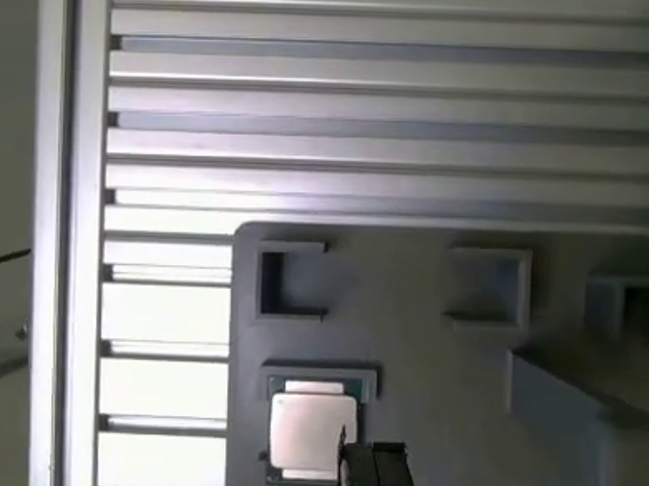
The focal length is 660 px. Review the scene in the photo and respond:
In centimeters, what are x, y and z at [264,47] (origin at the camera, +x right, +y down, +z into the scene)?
(-3.1, -10.0, 34.1)

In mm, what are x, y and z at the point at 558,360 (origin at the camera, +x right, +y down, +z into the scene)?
(119, 60, 331)

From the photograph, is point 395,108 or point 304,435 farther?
point 395,108

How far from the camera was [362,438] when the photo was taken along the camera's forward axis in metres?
0.33

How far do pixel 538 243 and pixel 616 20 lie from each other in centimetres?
12.1

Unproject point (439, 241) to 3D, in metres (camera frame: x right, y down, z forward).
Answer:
(0.058, -0.001, 0.332)

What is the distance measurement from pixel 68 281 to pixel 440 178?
0.663ft

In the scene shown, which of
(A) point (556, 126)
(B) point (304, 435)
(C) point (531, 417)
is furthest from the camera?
(A) point (556, 126)

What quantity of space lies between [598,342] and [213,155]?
21.9cm

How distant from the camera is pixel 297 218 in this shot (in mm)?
340

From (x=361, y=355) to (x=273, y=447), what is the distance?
6.3 centimetres

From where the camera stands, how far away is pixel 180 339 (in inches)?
13.43

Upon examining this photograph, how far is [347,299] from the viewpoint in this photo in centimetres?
33.2

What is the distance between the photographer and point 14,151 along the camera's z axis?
1.20 meters

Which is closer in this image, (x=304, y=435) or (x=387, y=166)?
(x=304, y=435)

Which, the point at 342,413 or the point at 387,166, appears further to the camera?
the point at 387,166

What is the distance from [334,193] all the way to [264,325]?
0.08 metres

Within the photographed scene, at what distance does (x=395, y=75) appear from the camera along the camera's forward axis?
340 mm

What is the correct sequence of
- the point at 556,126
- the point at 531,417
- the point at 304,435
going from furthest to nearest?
the point at 556,126 → the point at 304,435 → the point at 531,417

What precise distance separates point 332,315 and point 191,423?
95mm

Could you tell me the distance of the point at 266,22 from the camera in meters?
0.34

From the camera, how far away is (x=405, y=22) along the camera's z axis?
0.34 m

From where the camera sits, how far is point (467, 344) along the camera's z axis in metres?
0.33
